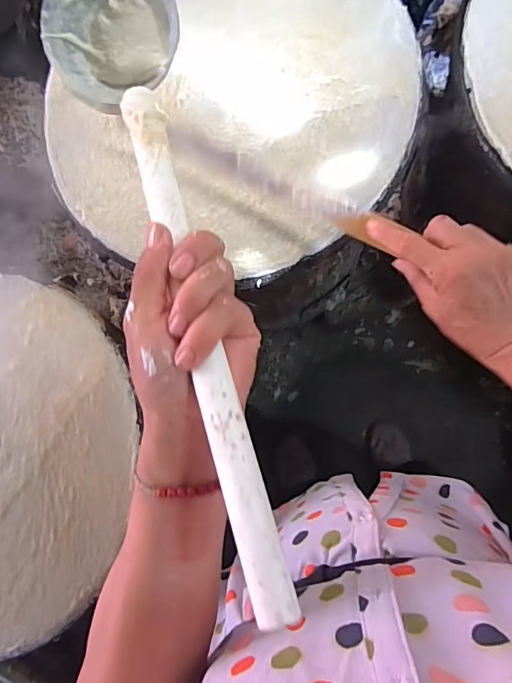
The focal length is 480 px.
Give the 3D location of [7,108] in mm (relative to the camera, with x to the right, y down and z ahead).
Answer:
(-511, -478, 957)

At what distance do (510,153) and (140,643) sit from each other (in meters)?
0.487

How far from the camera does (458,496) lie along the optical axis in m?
0.488

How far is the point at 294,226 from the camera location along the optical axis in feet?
1.540

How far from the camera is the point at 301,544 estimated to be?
1.292 feet

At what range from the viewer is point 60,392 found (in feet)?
1.512

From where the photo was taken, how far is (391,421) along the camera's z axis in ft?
4.061

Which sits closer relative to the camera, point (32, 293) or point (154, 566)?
point (154, 566)

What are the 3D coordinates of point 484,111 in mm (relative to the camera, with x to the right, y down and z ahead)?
(209, -211, 455)

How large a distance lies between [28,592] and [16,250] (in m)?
1.043

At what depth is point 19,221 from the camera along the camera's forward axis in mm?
1207

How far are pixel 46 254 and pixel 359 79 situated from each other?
1.079 metres

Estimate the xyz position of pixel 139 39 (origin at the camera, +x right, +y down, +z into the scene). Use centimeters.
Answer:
(-7.6, -19.6, 30.9)

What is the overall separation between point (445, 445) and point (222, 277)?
112.1 centimetres

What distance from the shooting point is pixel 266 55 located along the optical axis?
18.69 inches

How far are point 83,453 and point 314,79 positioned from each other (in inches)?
16.85

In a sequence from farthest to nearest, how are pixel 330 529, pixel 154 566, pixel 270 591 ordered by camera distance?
pixel 330 529 > pixel 154 566 > pixel 270 591

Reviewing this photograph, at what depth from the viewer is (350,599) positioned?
284 mm

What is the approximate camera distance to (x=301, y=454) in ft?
3.905

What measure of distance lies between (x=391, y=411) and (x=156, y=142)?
1080 mm

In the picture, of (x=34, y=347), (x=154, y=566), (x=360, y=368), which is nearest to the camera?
(x=154, y=566)

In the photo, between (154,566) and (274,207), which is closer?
(154,566)

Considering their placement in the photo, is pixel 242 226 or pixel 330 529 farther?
pixel 242 226
